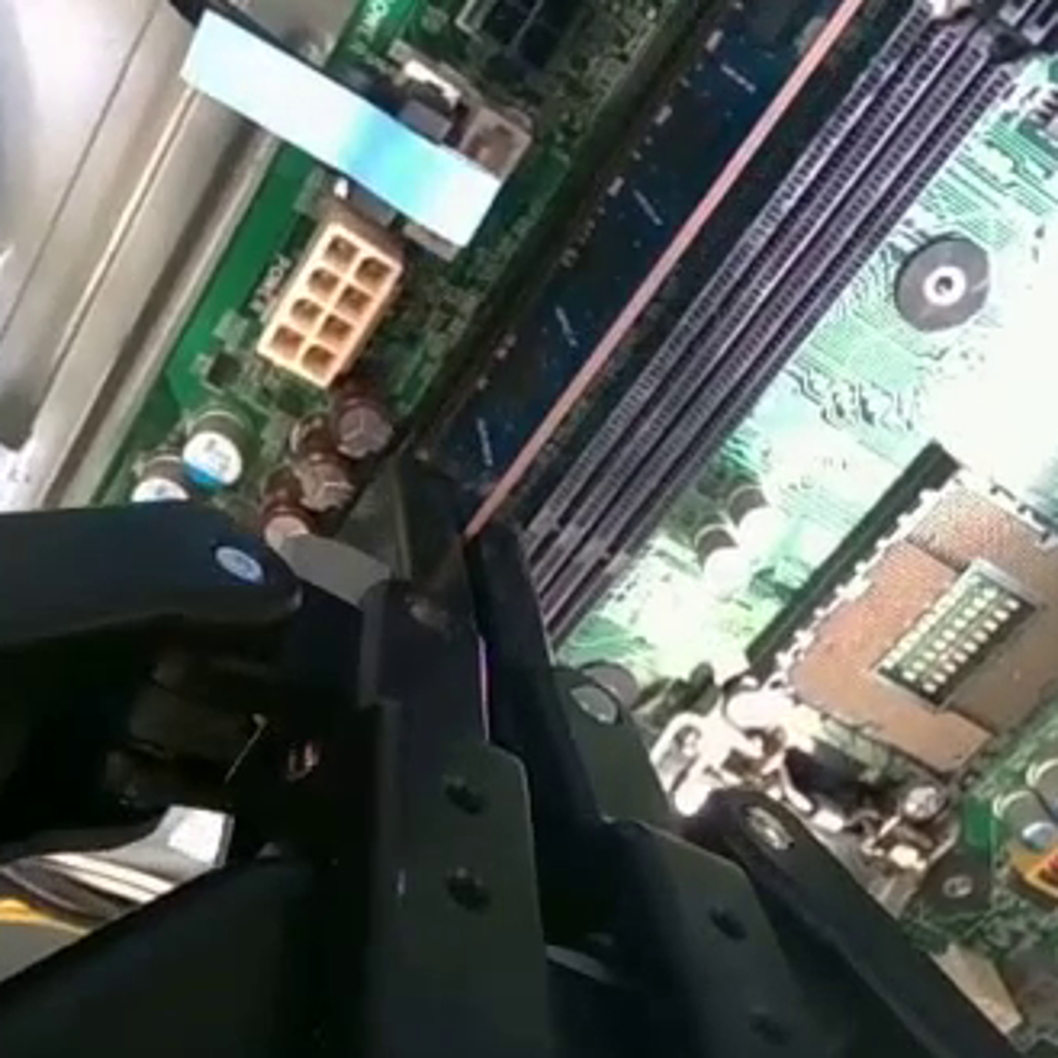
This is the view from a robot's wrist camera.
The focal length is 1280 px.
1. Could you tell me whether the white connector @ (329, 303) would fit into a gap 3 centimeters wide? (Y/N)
Y
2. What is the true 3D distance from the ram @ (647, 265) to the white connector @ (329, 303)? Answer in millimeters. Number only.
38
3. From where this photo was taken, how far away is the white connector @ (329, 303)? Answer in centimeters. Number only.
14.9
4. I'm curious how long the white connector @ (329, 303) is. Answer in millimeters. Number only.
20
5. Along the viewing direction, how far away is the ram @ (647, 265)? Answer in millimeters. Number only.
132
